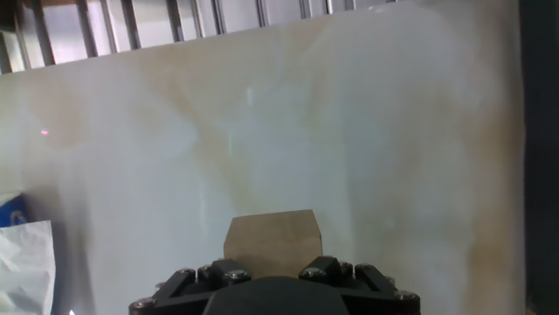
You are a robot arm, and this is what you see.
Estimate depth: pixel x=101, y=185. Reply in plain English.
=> Depth: 0.382 m.
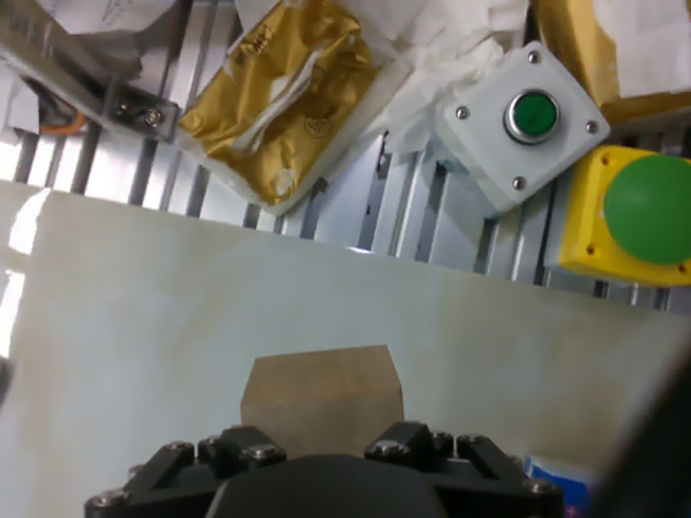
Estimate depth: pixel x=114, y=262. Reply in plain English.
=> Depth: 0.441 m.
